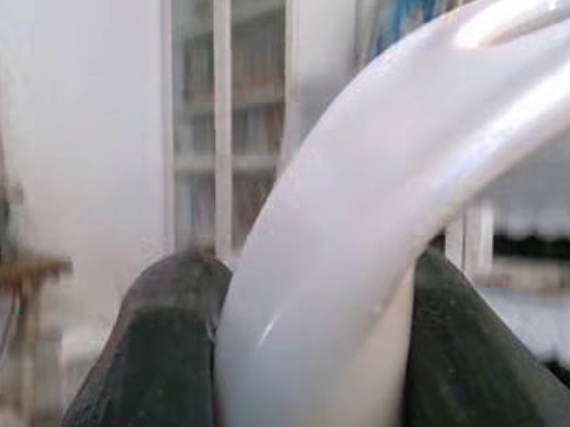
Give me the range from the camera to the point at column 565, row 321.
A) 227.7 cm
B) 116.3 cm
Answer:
B
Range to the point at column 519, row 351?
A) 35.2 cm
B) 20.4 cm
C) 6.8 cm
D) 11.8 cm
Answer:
C
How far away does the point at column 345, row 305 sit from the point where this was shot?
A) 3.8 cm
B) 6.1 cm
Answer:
B
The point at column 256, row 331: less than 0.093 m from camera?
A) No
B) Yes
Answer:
B
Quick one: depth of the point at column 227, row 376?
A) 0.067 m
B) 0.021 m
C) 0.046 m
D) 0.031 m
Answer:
A
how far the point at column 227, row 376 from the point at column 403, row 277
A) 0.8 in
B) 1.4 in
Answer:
A
